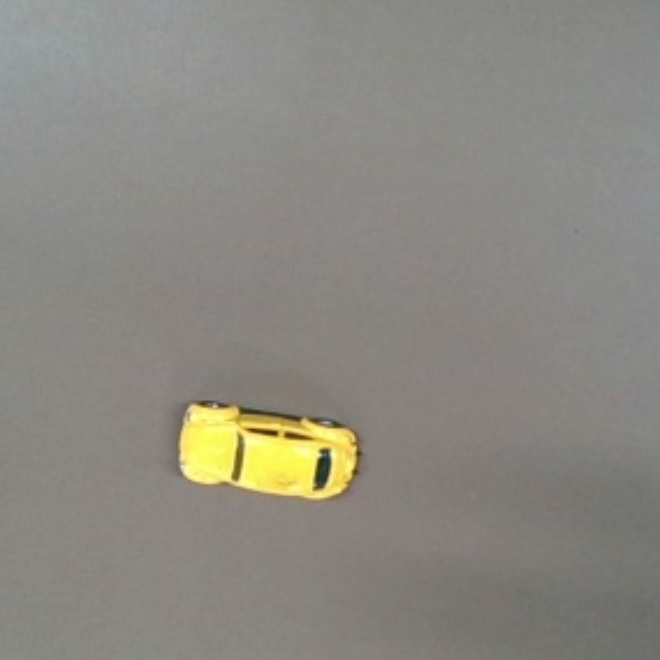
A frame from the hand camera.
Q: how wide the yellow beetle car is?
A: About 4.9 cm
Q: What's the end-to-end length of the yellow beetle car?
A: About 10.3 cm
